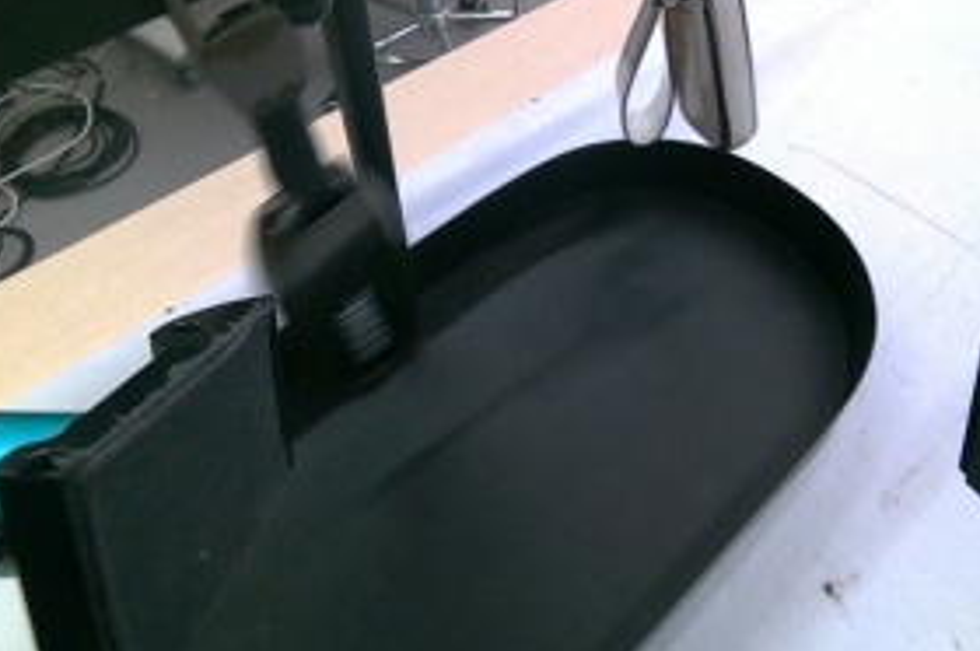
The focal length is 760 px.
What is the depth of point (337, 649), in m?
0.230
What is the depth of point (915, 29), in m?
0.429
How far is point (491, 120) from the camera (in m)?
0.410
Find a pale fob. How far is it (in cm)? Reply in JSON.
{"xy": [705, 33], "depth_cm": 23.2}
